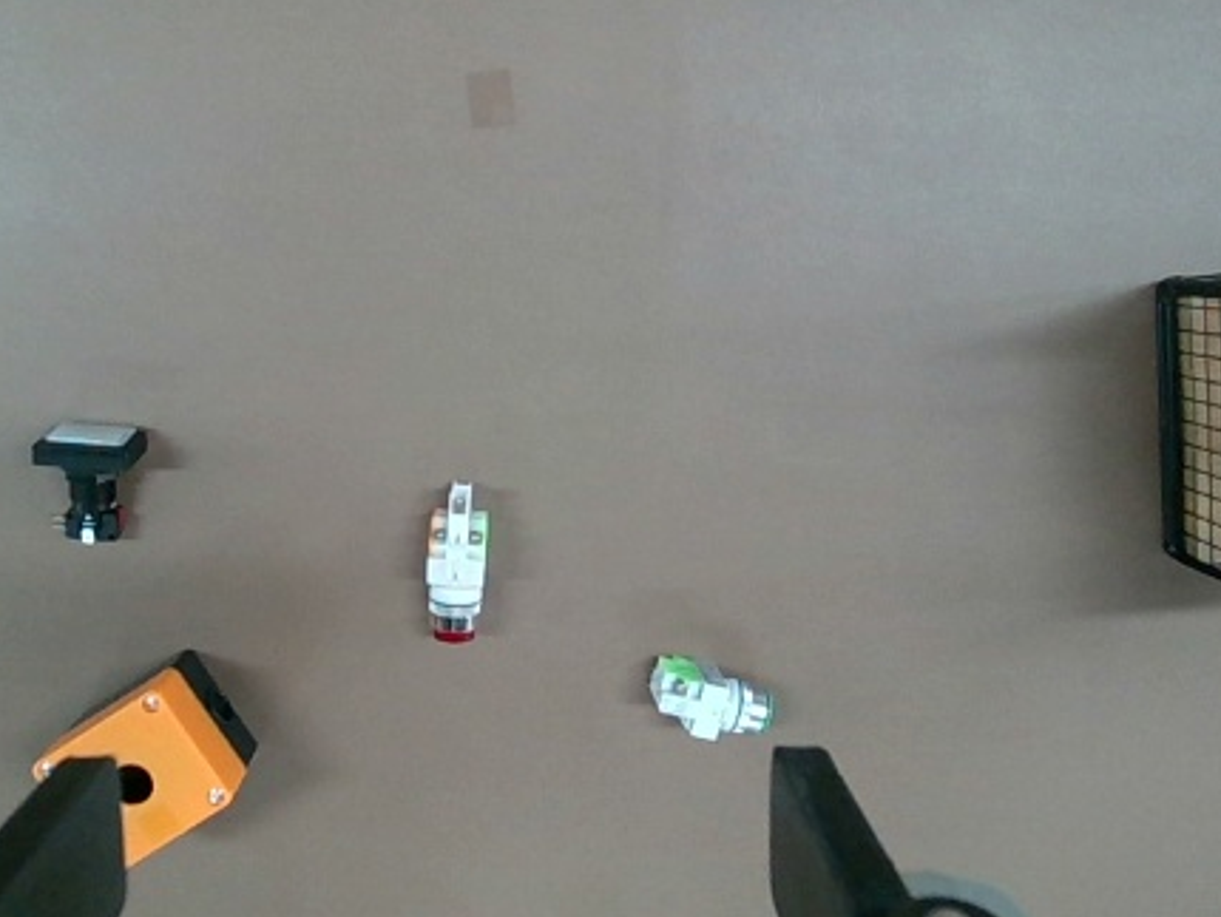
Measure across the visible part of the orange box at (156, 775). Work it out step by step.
Real size ≈ 7.5 cm
Edges: (109, 705), (192, 828)
Apparent size = sqrt((192 - 109)^2 + (828 - 705)^2) = 148 px
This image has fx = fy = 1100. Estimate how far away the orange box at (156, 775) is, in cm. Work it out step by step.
Distance from the camera = focal length * real size / apparent size = 1100 * 7.5 / 148 = 55.7 cm
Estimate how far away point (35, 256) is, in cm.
59.1
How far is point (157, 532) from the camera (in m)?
0.61
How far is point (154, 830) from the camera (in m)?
0.55
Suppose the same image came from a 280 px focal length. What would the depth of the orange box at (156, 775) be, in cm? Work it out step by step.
Distance from the camera = focal length * real size / apparent size = 280 * 7.5 / 148 = 14.2 cm
